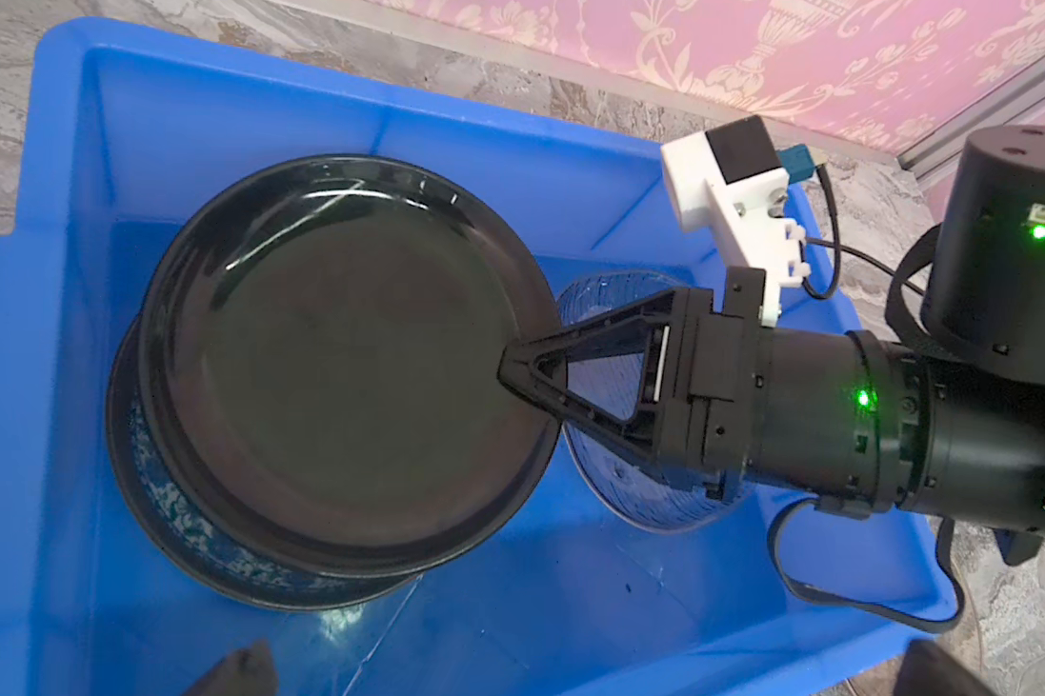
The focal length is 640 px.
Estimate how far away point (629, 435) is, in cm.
23.3
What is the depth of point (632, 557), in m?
0.336
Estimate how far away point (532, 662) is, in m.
0.288
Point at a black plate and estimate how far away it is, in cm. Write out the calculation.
Pixel: (331, 362)
Edge pixels: (348, 156), (348, 575)
Span in the image = 575 - 156 = 419 px
True span: about 14.8 cm
Depth = focal length * true span / span in the image = 640 * 14.8 / 419 = 22.6 cm
